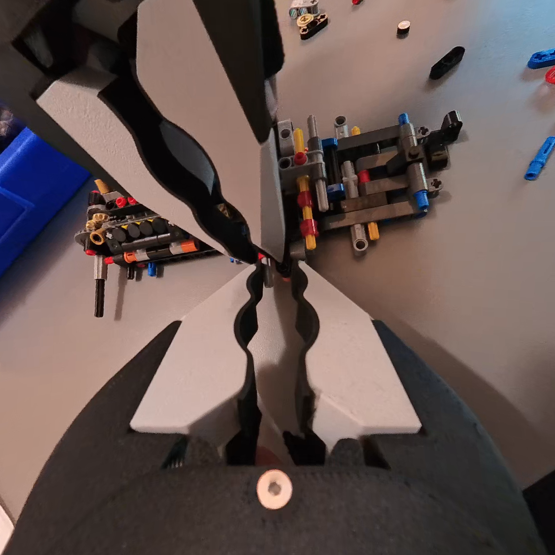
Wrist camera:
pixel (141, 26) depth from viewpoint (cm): 7.5
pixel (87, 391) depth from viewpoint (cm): 16.8
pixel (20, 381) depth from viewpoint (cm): 18.2
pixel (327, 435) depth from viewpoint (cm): 6.8
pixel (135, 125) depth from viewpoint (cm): 9.9
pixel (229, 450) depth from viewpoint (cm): 13.6
